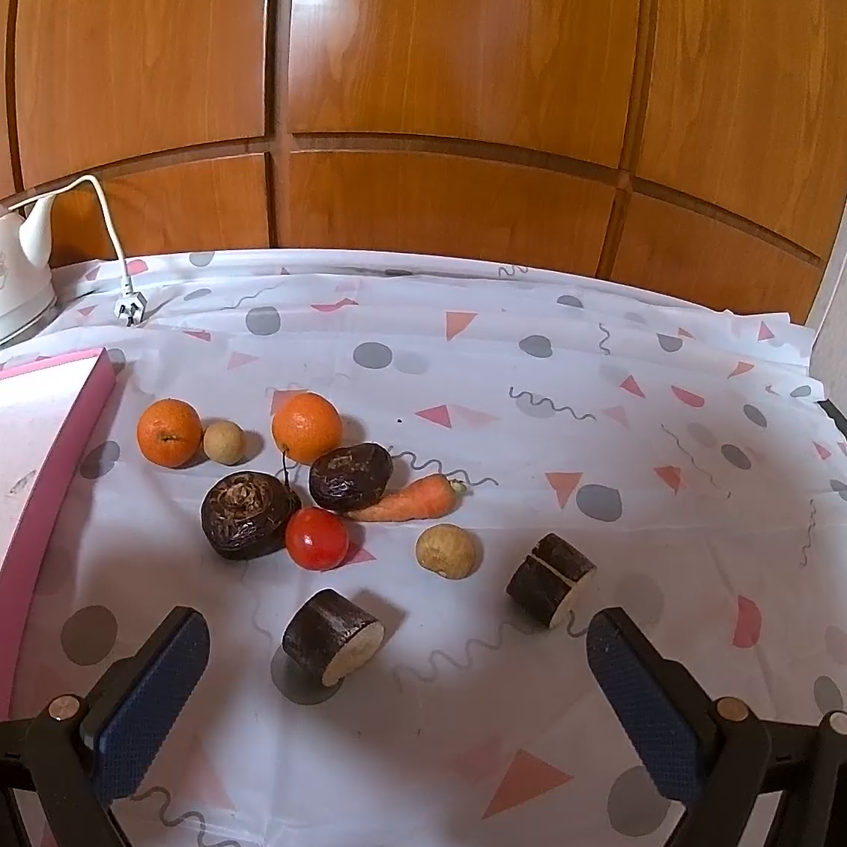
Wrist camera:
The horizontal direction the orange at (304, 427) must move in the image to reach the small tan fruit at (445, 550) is right.
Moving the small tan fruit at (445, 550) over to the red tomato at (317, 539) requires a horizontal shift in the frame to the left.
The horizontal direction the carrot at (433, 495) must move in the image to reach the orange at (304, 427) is left.
